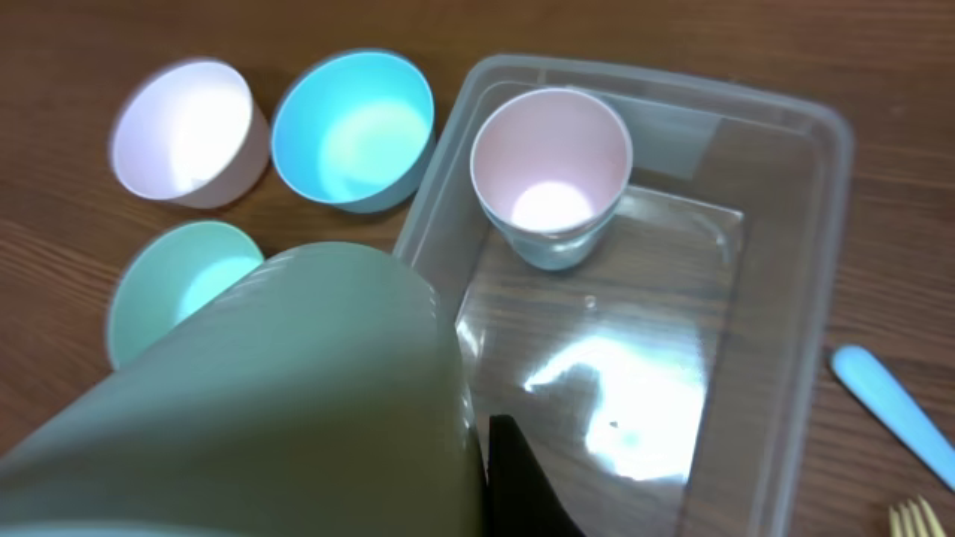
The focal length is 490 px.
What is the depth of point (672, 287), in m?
0.305
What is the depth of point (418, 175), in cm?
34.6
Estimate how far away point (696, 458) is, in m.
0.275
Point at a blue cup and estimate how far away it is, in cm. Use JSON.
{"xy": [352, 132], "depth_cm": 38.8}
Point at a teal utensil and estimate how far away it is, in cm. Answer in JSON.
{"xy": [860, 370], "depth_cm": 26.6}
